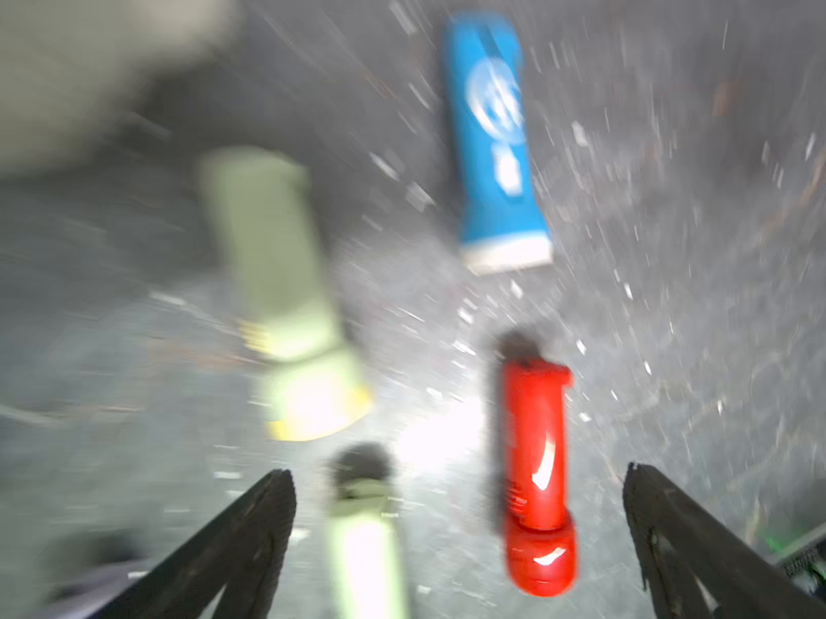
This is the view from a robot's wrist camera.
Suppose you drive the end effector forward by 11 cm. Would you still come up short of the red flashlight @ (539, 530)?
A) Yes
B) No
B
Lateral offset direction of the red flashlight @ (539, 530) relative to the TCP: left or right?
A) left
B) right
B
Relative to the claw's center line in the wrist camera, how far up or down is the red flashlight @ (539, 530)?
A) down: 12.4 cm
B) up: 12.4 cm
A
